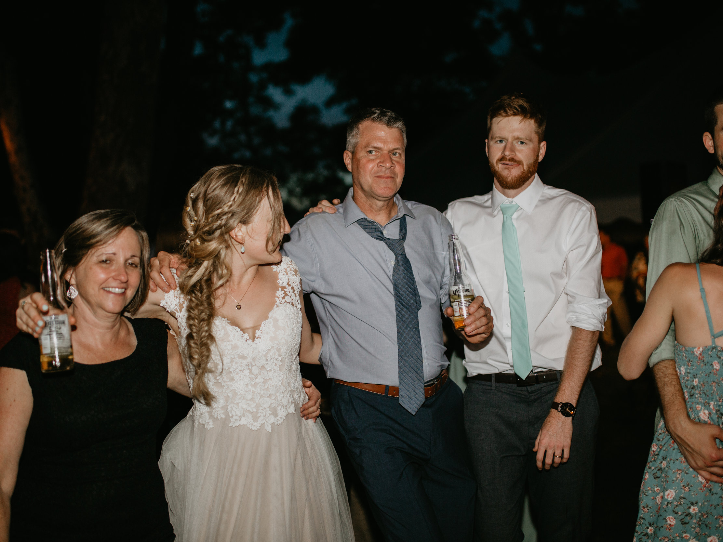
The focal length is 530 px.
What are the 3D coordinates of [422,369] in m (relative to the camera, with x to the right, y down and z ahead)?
(0.28, 0.45, 2.41)

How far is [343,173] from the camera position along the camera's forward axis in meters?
21.6

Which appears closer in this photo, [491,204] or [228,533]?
[228,533]

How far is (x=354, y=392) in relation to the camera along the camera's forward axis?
240cm

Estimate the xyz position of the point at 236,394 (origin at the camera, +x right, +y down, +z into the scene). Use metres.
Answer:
(-0.51, 0.50, 2.13)

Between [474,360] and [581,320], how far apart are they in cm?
52

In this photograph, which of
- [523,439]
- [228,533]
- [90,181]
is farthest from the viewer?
[90,181]

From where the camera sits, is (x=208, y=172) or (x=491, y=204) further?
(x=491, y=204)

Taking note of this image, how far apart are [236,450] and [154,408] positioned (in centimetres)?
36

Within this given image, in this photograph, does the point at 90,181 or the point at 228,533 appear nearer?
the point at 228,533

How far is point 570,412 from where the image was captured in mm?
2253

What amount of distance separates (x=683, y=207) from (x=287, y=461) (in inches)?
78.8

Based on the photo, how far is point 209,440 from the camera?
2.11m

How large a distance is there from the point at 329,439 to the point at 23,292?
11.5 ft

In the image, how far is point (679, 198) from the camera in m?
2.32

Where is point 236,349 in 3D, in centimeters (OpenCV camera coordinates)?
(-50, 32, 211)

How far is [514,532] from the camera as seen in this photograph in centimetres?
240

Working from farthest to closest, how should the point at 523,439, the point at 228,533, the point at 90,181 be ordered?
the point at 90,181
the point at 523,439
the point at 228,533

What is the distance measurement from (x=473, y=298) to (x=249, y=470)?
3.76ft

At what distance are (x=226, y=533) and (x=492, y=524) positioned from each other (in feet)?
3.88

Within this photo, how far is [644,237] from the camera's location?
758 cm

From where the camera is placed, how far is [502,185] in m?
2.54

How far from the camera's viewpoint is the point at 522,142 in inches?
97.9
